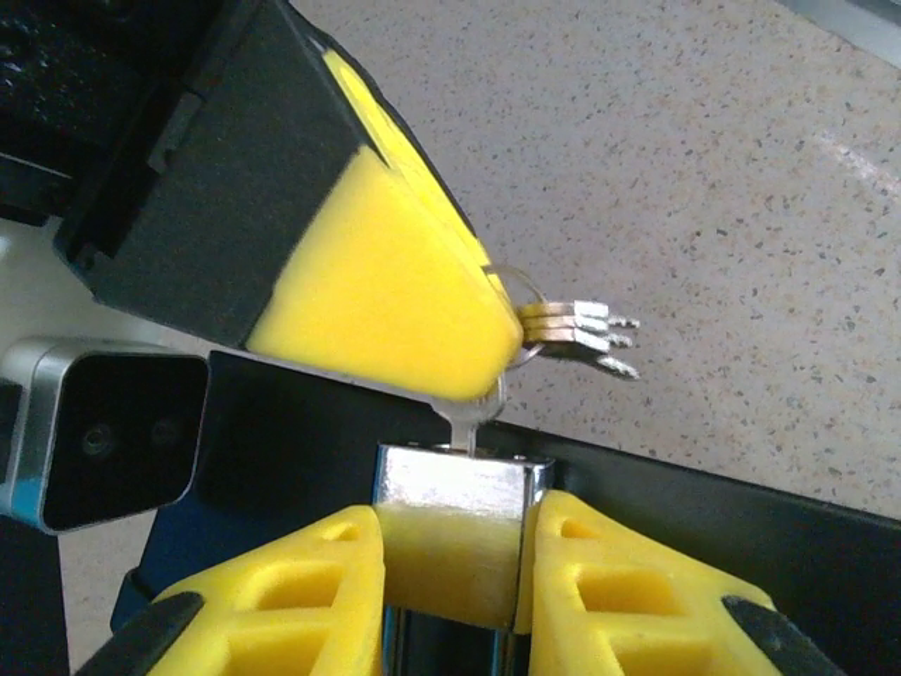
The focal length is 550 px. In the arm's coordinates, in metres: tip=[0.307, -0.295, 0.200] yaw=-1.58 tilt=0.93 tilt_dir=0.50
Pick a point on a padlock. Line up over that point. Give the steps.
Padlock: pixel (454, 485)
Where the gripper would land: (457, 538)
Gap right in the image: about 0.003 m
Gap up in the image: about 0.009 m
Image right, in the arm's axes = (cos(yaw), sin(yaw)) = (cos(-1.58), sin(-1.58)) = (-0.009, -1.000)
Image up, in the arm's axes = (-sin(yaw), cos(yaw)) = (1.000, -0.009)
Move = gap right * image right + gap up * image up = 0.003 * (-0.009, -1.000) + 0.009 * (1.000, -0.009) = (0.009, -0.003) m
Goal = tip + move = (0.307, -0.295) + (0.009, -0.003) = (0.316, -0.298) m
Distance to move = sqrt(0.009^2 + (-0.003)^2) = 0.009 m
Lined up before the move (within 0.02 m)? 0.009 < 0.02, so yes
